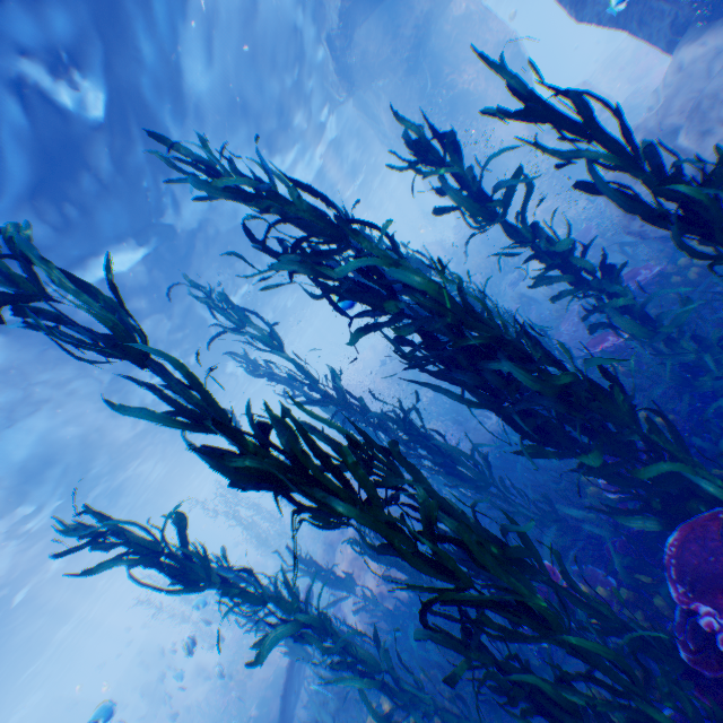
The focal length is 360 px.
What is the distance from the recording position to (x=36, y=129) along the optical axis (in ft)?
23.0

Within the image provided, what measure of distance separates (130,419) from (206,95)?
15.3m

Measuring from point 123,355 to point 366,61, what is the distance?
17.6m

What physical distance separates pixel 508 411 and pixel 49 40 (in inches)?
383

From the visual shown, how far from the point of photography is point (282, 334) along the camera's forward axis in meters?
41.6

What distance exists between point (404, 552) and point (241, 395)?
134ft

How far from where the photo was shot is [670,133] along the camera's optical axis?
662 cm

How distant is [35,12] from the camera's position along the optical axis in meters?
5.98

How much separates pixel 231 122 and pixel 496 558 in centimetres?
1413

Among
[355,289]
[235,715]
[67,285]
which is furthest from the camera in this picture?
[235,715]

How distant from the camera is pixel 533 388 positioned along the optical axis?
3311mm

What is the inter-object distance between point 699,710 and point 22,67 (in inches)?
479

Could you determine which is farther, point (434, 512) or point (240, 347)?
point (240, 347)

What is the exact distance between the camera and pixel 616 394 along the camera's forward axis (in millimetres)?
3334

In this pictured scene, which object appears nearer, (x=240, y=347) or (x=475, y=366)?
(x=475, y=366)

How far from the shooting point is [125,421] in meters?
18.2

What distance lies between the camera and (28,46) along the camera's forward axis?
616 centimetres

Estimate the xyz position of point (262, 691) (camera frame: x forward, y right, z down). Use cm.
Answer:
(1280, -350, 1170)

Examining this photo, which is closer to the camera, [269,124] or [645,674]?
[645,674]

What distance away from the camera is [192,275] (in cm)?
1553

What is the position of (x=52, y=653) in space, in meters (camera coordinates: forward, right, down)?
(33.50, -28.63, 27.06)

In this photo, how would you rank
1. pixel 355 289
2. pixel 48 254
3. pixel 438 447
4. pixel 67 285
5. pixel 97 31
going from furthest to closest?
pixel 48 254 → pixel 97 31 → pixel 438 447 → pixel 355 289 → pixel 67 285

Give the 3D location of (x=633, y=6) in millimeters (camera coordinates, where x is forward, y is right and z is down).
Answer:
(7211, 5419, -7087)
